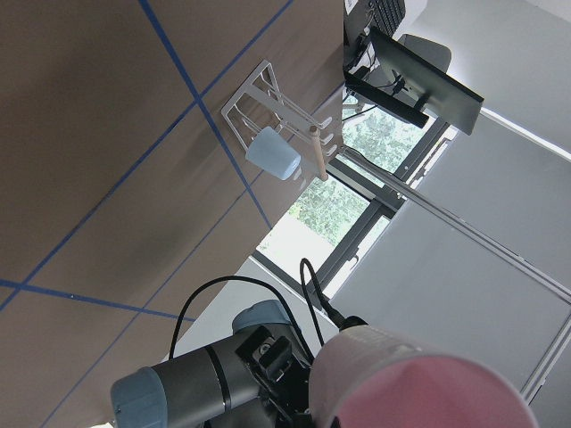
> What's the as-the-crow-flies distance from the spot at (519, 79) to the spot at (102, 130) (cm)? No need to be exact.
249 cm.
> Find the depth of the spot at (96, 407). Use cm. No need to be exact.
114 cm.
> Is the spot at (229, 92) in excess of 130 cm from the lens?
No.
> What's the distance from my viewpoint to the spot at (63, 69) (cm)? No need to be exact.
46 cm.
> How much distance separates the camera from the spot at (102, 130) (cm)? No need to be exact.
56 cm.
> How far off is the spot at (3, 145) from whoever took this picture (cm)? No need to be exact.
46 cm.
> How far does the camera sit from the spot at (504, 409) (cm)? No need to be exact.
20 cm.
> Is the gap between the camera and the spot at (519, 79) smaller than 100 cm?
No.
